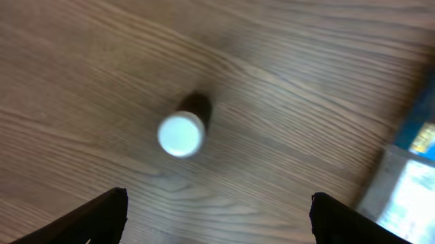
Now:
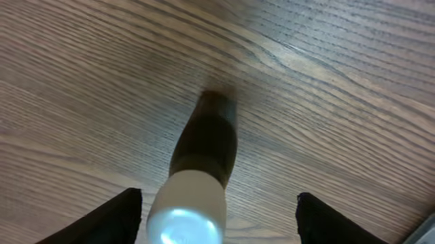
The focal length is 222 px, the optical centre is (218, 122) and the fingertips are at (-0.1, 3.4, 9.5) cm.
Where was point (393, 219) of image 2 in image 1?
[339, 193]
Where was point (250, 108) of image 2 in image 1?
[226, 103]
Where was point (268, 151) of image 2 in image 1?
[240, 135]
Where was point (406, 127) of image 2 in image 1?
[334, 116]
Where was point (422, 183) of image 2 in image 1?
[354, 160]
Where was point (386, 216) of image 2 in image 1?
[333, 190]
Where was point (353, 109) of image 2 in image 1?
[297, 103]
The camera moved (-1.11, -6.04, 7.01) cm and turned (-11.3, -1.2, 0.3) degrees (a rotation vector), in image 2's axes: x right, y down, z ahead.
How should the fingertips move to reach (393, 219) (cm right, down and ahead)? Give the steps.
In image 1: (339, 193)
Lens distortion: small
Without the rotation = (339, 193) rotated by (11.3, 1.2, -0.3) degrees = (340, 147)
Shift in y = 147 - 219 = -72 px
Pixels from centre = 147 - 122 = 25 px
Depth = (focal length * move down - pixels from centre * move ahead) / shift = (222 * (-6.04) - 25 * 7.01) / (-72) = (-1340.88 - 175.25) / (-72) = -1516.13 / (-72) = 21.1 cm
Right of the camera ~ 17.0 cm
Down from the camera ~ 9.4 cm
From the fingertips = (right, down, depth) - fingertips = (17.0, 9.4, 21.1) - (-0.1, 3.4, 9.5) = (17.1, 6.0, 11.6) cm
If I closed now, would that point be between the fingertips? no
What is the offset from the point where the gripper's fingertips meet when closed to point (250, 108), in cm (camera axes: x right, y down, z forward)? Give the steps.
In image 1: (226, 103)
Lens distortion: small
Without the rotation = (226, 103) rotated by (11.3, 1.2, -0.3) degrees = (231, 57)
Shift in y = 57 - 108 = -51 px
Pixels from centre = 57 - 122 = -65 px
Depth = (focal length * move down - pixels from centre * move ahead) / shift = (222 * (-6.04) - (-65) * 7.01) / (-51) = (-1340.88 - (-455.65)) / (-51) = -885.23 / (-51) = 17.4 cm
Right of the camera = (x - centre x) * depth / focal length = (250 - 218) * 17.4 / 222 = 2.5 cm
Down from the camera = (y - centre y) * depth / focal length = (108 - 122) * 17.4 / 222 = -1.1 cm
From the fingertips = (right, down, depth) - fingertips = (2.5, -1.1, 17.4) - (-0.1, 3.4, 9.5) = (2.6, -4.5, 7.9) cm
If I closed now, would that point be between the fingertips? no
